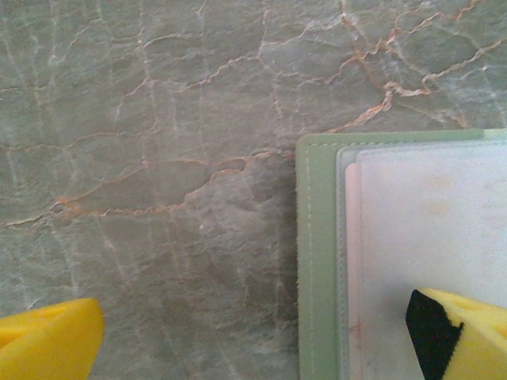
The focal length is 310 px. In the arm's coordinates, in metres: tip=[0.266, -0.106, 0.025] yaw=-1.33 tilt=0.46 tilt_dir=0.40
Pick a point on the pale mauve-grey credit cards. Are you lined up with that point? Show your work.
Pale mauve-grey credit cards: at (428, 229)
Where the gripper would land: (257, 289)
Offset right in the picture ≈ 0.052 m
Offset up in the picture ≈ 0.022 m
Picture right, in the arm's axes = (cos(yaw), sin(yaw)) = (cos(-1.33), sin(-1.33)) = (0.238, -0.971)
Picture up, in the arm's axes = (-sin(yaw), cos(yaw)) = (0.971, 0.238)
Move = offset right * picture right + offset up * picture up = 0.052 * (0.238, -0.971) + 0.022 * (0.971, 0.238) = (0.034, -0.045) m
Target = tip + move = (0.266, -0.106) + (0.034, -0.045) = (0.300, -0.151) m
Distance to move = sqrt(0.034^2 + (-0.045)^2) = 0.056 m
Lined up (within 0.02 m)? 0.056 >= 0.02, so no
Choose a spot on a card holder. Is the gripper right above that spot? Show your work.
Card holder: at (317, 261)
Where the gripper would land: (257, 289)
Offset right in the picture ≈ 0.021 m
Offset up in the picture ≈ 0.009 m
Picture right, in the arm's axes = (cos(yaw), sin(yaw)) = (cos(-1.33), sin(-1.33)) = (0.238, -0.971)
Picture up, in the arm's axes = (-sin(yaw), cos(yaw)) = (0.971, 0.238)
Move = offset right * picture right + offset up * picture up = 0.021 * (0.238, -0.971) + 0.009 * (0.971, 0.238) = (0.014, -0.018) m
Target = tip + move = (0.266, -0.106) + (0.014, -0.018) = (0.280, -0.124) m
Distance to move = sqrt(0.014^2 + (-0.018)^2) = 0.023 m
Lined up (within 0.02 m)? 0.023 >= 0.02, so no
